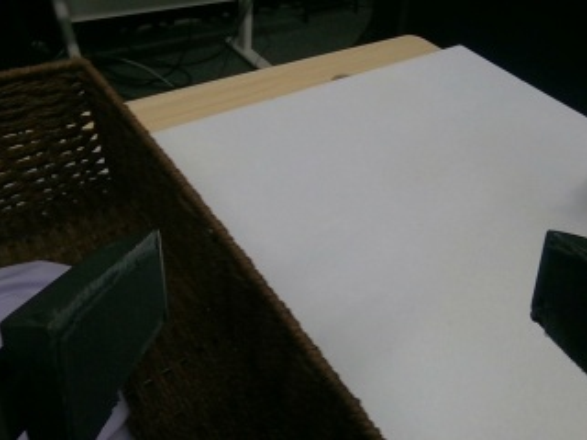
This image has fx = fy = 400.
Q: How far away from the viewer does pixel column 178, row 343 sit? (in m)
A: Approximately 0.275m
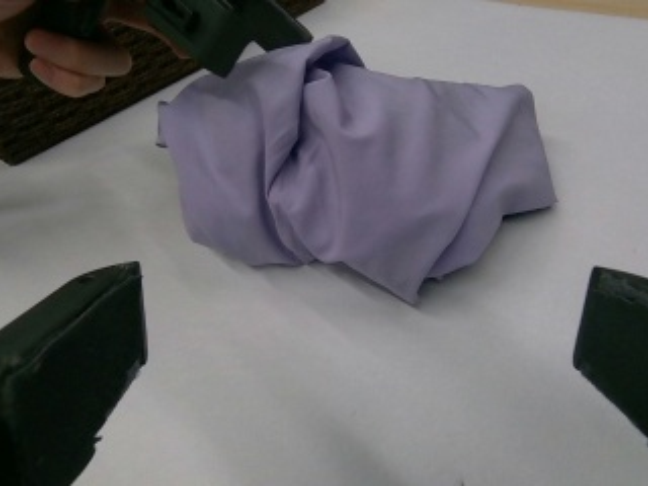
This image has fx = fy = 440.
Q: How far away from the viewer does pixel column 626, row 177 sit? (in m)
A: Approximately 0.237m
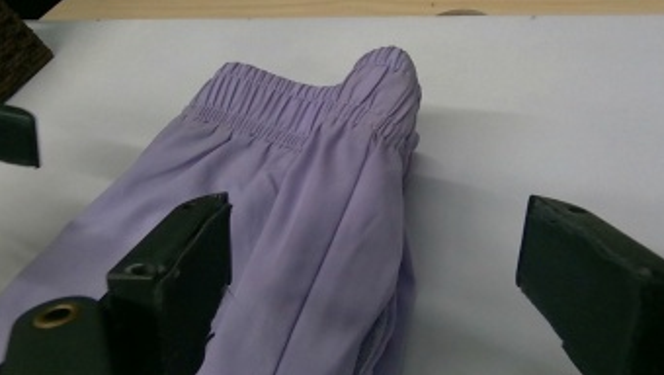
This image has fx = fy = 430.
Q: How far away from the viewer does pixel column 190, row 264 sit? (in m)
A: Approximately 0.076m
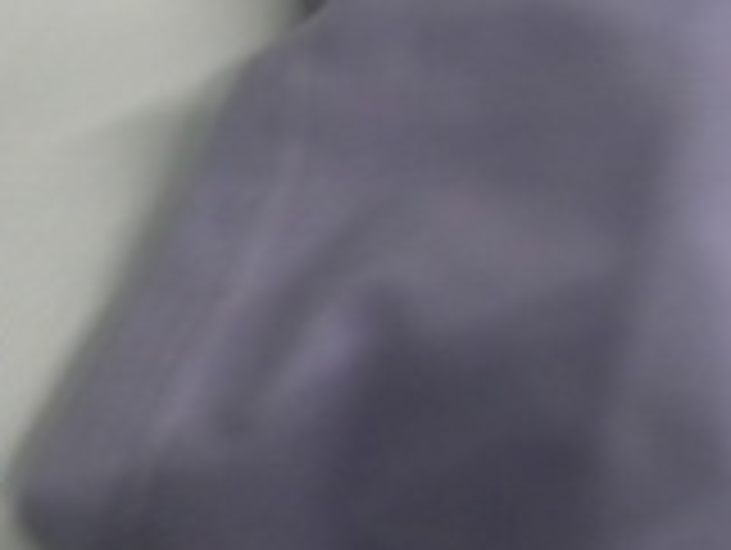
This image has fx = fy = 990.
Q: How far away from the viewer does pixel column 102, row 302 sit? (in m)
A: Approximately 0.176m
